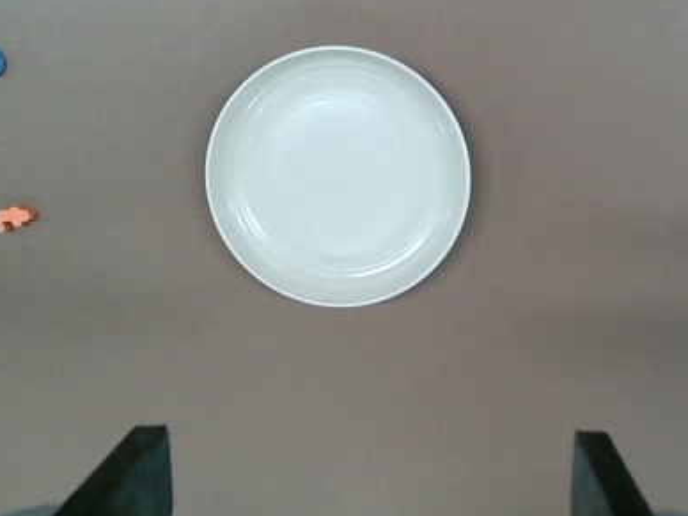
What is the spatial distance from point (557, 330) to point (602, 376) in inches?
2.18

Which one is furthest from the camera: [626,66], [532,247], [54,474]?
[54,474]

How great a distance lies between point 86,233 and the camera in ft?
1.899

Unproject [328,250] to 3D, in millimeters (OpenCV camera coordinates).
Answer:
(-11, -6, 549)

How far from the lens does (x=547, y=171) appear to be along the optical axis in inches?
20.24

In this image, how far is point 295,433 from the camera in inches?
23.83

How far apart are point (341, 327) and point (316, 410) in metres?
0.078

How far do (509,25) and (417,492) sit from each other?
396 millimetres

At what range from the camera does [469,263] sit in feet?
1.781

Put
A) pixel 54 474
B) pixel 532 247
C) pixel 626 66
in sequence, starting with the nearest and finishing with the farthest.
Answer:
pixel 626 66
pixel 532 247
pixel 54 474

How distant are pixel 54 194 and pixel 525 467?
0.449 metres

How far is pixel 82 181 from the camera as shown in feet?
1.858

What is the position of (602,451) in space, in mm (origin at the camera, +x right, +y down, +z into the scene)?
(50, 38, 133)

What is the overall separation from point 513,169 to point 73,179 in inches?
13.69

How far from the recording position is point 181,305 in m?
0.586

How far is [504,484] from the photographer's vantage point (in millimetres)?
594

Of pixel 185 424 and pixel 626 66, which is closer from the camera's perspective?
pixel 626 66

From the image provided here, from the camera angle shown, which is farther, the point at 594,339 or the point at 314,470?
the point at 314,470

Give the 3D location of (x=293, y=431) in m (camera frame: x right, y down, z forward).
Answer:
(-0.041, 0.146, 0.605)

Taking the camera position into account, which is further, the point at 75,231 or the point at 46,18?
the point at 75,231

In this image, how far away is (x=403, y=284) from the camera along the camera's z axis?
53.4 centimetres

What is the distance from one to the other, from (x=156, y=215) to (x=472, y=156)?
10.05 inches

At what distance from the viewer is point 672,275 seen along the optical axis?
0.524 m
